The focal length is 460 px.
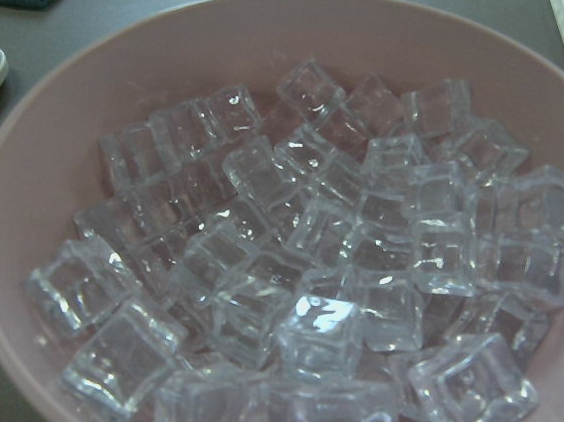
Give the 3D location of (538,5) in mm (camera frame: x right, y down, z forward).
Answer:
(222, -178, 396)

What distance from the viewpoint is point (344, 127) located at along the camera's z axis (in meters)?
0.218

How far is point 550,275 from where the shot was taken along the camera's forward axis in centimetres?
15.0

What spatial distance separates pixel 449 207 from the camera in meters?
0.174

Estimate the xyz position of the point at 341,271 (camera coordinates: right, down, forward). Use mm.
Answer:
(23, 23, 174)

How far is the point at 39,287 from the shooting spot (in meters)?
0.143

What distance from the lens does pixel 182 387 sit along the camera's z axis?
125 millimetres

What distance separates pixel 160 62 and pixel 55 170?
0.064 m

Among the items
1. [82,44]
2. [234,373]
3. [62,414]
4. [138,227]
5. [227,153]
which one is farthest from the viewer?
[82,44]

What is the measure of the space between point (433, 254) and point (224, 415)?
0.093 m

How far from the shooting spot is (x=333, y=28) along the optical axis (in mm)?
210

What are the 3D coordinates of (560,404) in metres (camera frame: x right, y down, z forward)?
(0.072, 0.050, 0.117)

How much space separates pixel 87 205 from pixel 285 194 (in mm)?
81

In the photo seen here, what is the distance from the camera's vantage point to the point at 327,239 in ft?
0.607

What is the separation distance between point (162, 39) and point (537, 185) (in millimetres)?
156

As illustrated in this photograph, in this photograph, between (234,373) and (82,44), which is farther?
(82,44)

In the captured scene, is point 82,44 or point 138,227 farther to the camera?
point 82,44

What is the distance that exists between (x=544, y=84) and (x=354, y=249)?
0.094 metres

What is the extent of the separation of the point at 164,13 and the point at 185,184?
2.79 inches

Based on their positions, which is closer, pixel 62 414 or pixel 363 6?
pixel 62 414

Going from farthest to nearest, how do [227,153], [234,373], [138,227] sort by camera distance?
[227,153] → [138,227] → [234,373]

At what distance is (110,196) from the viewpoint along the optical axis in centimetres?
19.3

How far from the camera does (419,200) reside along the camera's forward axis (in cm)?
18.2
